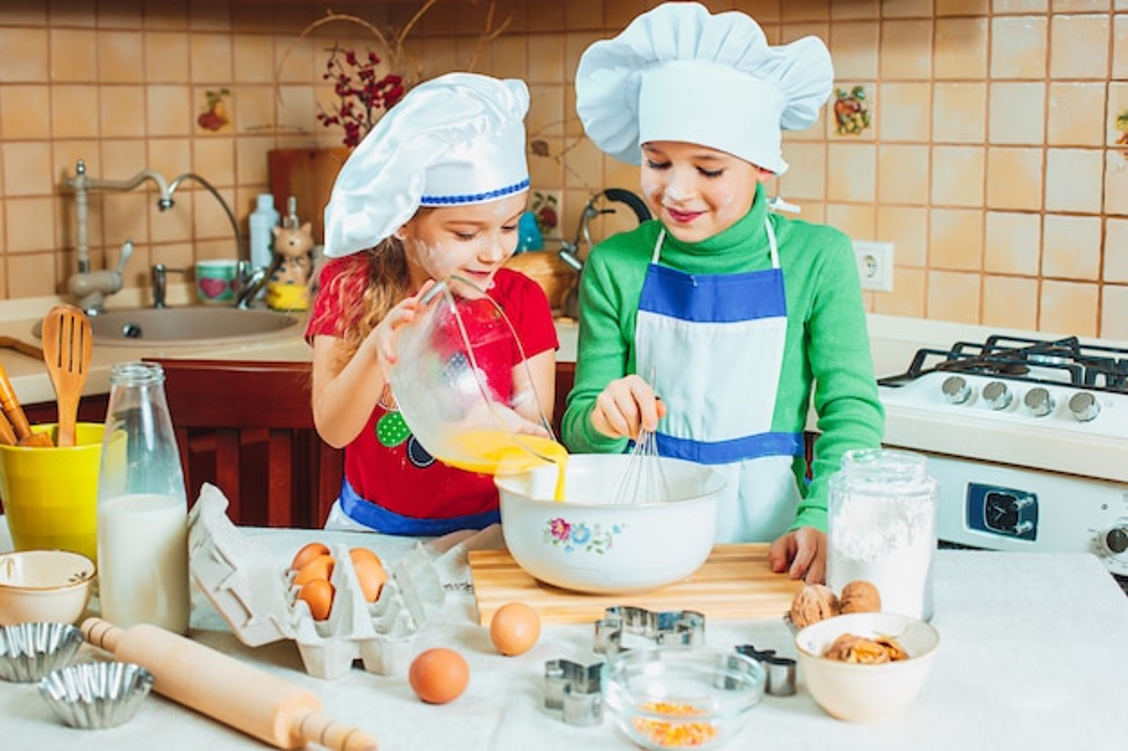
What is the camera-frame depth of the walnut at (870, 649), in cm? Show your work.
Edge pixels: (825, 648), (908, 655)
True size parallel to the image plane ≈ 6.1 cm
Size in pixels = √((908 − 825)² + (655 − 648)²) = 83 px
Focal length ≈ 1510 px
Distance from the camera = focal length × true size ÷ size in pixels = 1510 × 6.1 ÷ 83 = 111.0 cm
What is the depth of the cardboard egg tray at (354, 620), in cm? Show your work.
Edge pixels: (188, 532), (438, 613)
True size parallel to the image plane ≈ 20.9 cm
Size in pixels = √((438 − 188)² + (613 − 532)²) = 263 px
Distance from the camera = focal length × true size ÷ size in pixels = 1510 × 20.9 ÷ 263 = 120.0 cm
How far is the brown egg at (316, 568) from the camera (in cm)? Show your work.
Edge pixels: (295, 572), (334, 567)
True size parallel to the image plane ≈ 3.2 cm
Size in pixels = √((334 − 295)² + (572 − 567)²) = 39 px
Distance from the camera = focal length × true size ÷ size in pixels = 1510 × 3.2 ÷ 39 = 123.9 cm
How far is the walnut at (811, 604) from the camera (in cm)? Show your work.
Edge pixels: (789, 617), (837, 597)
True size parallel to the image plane ≈ 4.1 cm
Size in pixels = √((837 − 789)² + (617 − 597)²) = 52 px
Distance from the camera = focal length × true size ÷ size in pixels = 1510 × 4.1 ÷ 52 = 119.1 cm
